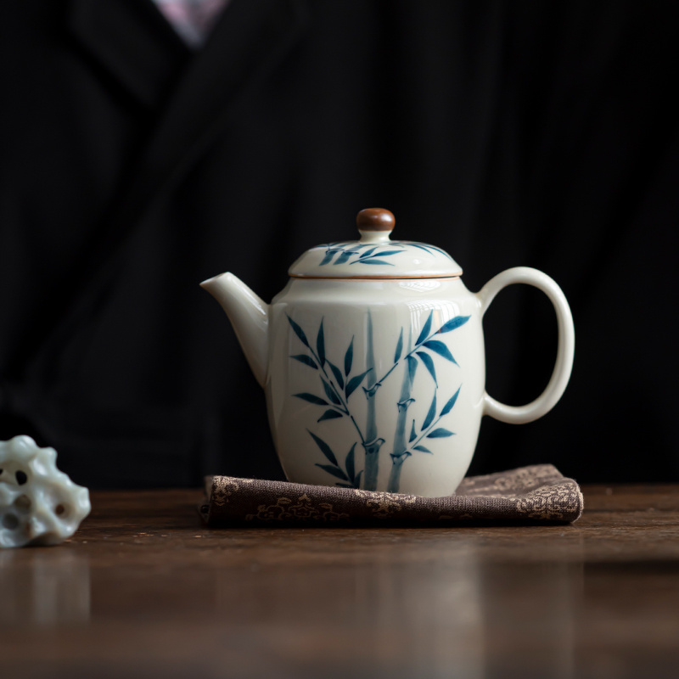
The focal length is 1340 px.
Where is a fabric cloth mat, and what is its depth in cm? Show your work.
Location: (396, 508)
Edges: (199, 508), (580, 498)
Apparent span = √((580 − 199)² + (508 − 498)²) = 381 px
Real span ≈ 13.7 cm
Depth = focal length × real span / apparent span = 1340 × 13.7 / 381 = 48.2 cm
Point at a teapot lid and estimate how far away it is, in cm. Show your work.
Location: (374, 255)
Edges: (288, 270), (449, 255)
Apparent span = √((449 − 288)² + (270 − 255)²) = 162 px
Real span ≈ 6.1 cm
Depth = focal length × real span / apparent span = 1340 × 6.1 / 162 = 50.5 cm
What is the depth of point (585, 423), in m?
0.674
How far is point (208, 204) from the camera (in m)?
0.666
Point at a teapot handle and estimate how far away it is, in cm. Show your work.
Location: (562, 348)
Edges: (531, 268), (535, 419)
Apparent span = √((535 − 531)² + (419 − 268)²) = 151 px
Real span ≈ 5.8 cm
Depth = focal length × real span / apparent span = 1340 × 5.8 / 151 = 51.5 cm
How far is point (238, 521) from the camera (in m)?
0.493
